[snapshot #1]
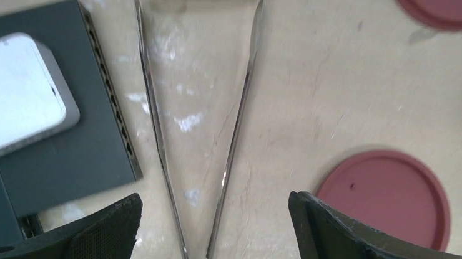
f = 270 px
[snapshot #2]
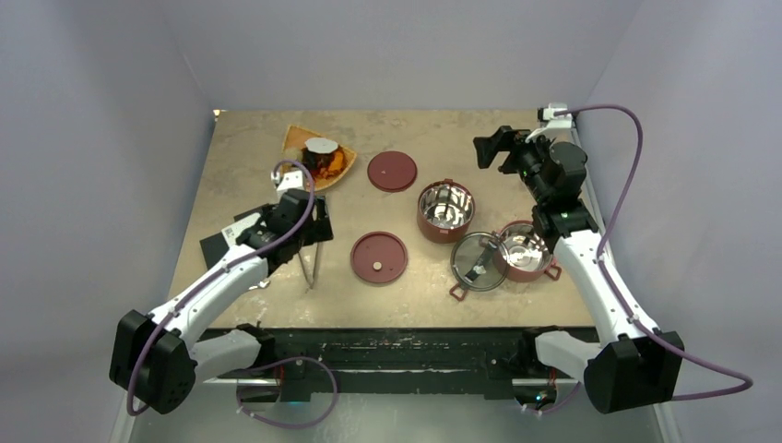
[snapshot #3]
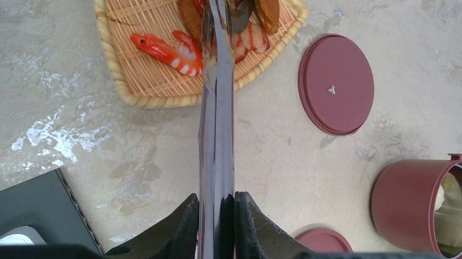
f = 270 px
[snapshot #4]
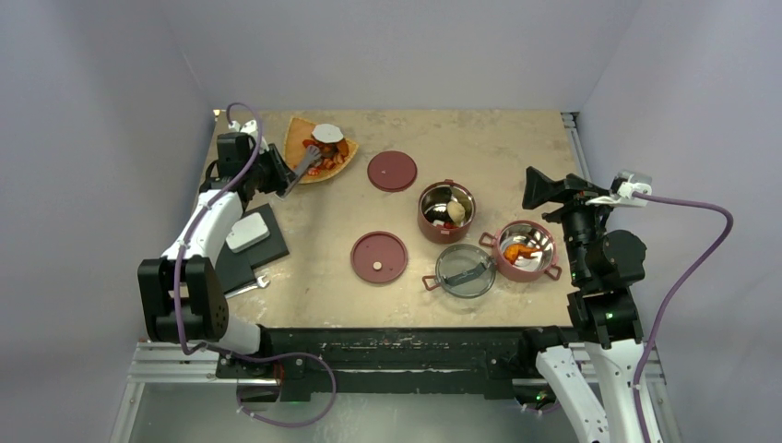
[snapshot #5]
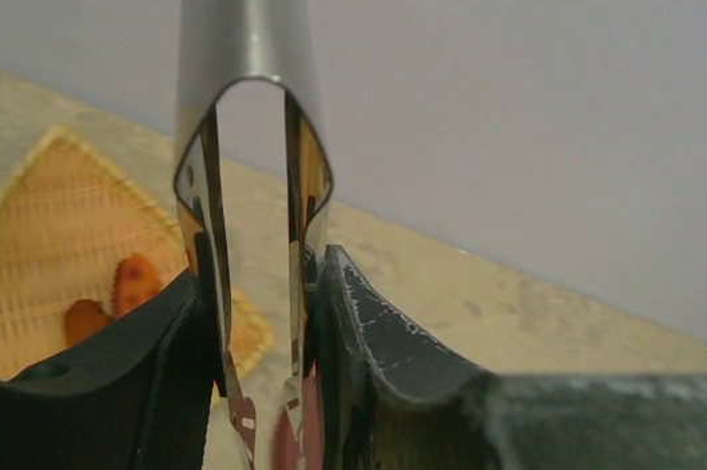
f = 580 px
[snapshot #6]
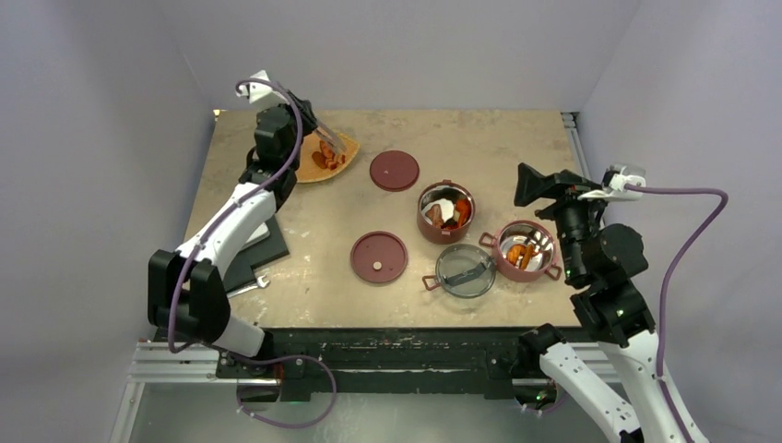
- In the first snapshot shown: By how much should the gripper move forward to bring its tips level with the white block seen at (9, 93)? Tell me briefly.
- Looks like 7.9 centimetres.
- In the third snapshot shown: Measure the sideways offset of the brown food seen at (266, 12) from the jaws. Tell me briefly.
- Around 4.2 centimetres right.
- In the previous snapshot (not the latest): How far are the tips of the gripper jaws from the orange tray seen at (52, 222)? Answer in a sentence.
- I'd put it at 32.5 centimetres.
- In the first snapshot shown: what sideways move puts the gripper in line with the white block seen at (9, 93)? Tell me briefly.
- Close to 15.6 centimetres left.
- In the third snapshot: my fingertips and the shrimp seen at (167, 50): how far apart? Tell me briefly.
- Close to 16.7 centimetres.
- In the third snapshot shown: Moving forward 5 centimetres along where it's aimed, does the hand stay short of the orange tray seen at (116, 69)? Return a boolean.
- True
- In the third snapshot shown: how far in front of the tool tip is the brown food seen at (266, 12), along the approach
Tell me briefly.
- Something like 22.2 centimetres.
